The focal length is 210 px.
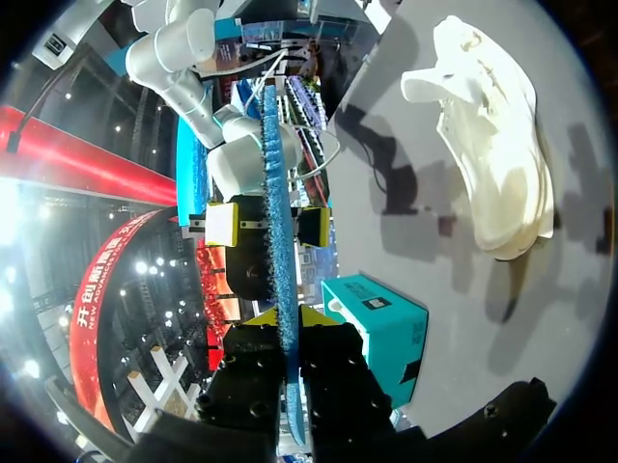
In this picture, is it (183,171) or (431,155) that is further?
(183,171)

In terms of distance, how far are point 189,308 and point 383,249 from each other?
6491 mm

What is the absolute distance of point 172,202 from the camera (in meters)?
4.375

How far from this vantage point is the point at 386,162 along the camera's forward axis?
43.3cm

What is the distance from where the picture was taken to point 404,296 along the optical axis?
42.0cm

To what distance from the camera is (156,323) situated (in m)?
3.874

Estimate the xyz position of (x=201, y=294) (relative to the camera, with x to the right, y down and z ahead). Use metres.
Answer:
(-3.345, 2.106, 5.935)

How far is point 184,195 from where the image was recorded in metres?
2.137

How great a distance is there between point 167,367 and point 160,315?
142.5 cm

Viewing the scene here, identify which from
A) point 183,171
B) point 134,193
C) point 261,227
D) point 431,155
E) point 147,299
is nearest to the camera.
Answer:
point 261,227

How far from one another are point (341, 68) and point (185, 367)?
7.407m

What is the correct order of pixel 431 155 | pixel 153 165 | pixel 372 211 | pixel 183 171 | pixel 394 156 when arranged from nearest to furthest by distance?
pixel 431 155 < pixel 394 156 < pixel 372 211 < pixel 183 171 < pixel 153 165

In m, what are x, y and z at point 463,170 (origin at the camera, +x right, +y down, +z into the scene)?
(0.155, -0.059, 0.146)

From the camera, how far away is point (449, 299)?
0.272m

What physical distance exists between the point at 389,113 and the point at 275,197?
0.436 meters

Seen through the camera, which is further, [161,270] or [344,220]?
[161,270]

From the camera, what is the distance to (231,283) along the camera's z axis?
0.662 ft

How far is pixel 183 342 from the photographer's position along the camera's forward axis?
15.259ft

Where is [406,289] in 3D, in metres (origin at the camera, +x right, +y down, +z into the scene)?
(0.238, 0.136, 0.415)

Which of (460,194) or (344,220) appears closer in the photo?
(460,194)

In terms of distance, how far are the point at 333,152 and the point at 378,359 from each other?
748 mm

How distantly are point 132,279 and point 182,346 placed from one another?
2592 millimetres

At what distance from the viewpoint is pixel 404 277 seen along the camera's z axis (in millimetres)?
420
